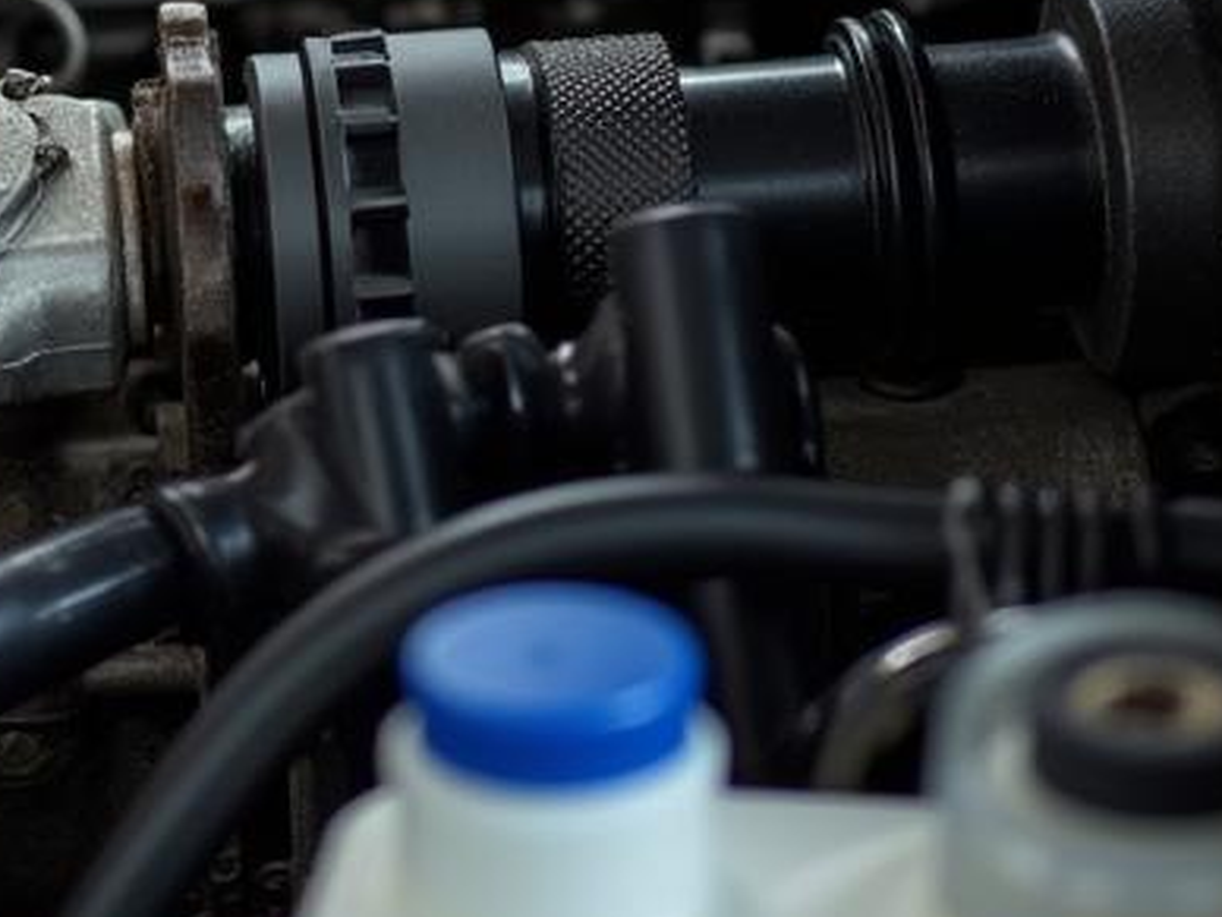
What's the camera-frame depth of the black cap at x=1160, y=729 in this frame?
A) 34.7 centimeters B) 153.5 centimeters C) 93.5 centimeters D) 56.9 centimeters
C)
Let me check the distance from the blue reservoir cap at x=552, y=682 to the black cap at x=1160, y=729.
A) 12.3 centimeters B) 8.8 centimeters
B)
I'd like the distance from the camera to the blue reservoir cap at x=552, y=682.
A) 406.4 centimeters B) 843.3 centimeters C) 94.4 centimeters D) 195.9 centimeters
C)
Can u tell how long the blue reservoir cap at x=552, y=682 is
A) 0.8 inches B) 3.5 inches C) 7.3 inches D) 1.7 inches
D)
